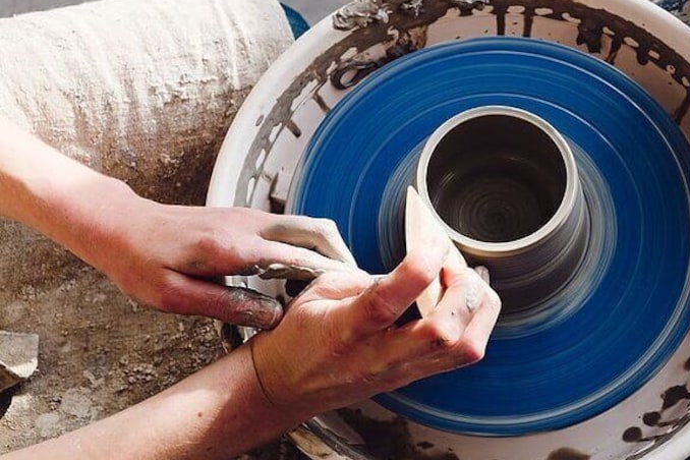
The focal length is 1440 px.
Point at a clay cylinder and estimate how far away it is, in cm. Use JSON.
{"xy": [508, 199], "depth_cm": 107.9}
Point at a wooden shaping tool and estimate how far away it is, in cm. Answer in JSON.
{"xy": [427, 235], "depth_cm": 87.9}
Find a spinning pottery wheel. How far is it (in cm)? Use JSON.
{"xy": [551, 222], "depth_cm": 97.8}
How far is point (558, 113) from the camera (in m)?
1.075
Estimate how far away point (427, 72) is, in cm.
108.4
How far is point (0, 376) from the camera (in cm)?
102.6
